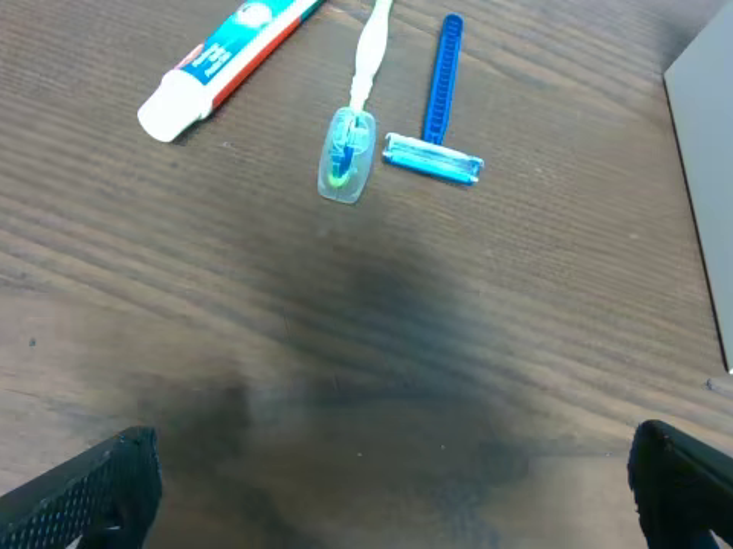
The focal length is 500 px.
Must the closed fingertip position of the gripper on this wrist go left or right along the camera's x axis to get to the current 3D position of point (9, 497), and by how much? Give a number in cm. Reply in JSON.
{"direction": "left", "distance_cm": 5.3}

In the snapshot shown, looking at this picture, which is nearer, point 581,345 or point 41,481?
point 41,481

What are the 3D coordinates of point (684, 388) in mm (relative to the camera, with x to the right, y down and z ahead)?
(135, 48, 204)

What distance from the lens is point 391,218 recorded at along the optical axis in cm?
21.3

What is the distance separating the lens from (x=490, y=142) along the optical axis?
244mm

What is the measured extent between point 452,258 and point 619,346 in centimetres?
8.1

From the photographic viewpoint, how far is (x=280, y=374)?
0.578 ft

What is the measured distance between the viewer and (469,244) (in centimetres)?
21.5

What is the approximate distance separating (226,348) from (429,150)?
118 millimetres

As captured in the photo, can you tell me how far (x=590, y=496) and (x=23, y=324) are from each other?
207 millimetres

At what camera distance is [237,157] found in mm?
212

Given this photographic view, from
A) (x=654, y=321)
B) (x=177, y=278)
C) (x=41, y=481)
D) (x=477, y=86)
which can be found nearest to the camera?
(x=41, y=481)

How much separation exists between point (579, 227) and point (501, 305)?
63 mm

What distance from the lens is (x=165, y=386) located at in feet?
0.550

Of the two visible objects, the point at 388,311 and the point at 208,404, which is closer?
the point at 208,404

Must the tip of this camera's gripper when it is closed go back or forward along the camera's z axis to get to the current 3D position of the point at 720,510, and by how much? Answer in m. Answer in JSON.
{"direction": "back", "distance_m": 0.031}

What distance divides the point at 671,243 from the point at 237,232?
0.204 meters

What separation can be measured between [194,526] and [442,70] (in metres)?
0.224

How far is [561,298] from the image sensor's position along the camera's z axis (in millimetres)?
212

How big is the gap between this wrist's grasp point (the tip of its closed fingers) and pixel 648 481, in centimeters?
4.8

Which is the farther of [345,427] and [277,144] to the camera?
[277,144]

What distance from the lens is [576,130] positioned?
25.9 cm

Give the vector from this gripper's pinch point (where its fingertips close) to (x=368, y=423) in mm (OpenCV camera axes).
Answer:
(-2, 18, 79)

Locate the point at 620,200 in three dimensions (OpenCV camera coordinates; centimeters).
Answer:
(12.8, -3.7, 24.4)

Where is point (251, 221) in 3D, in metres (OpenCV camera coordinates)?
(-0.046, -0.021, 0.200)

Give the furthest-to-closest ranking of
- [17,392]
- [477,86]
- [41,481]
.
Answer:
[477,86]
[17,392]
[41,481]

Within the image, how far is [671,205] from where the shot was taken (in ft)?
0.813
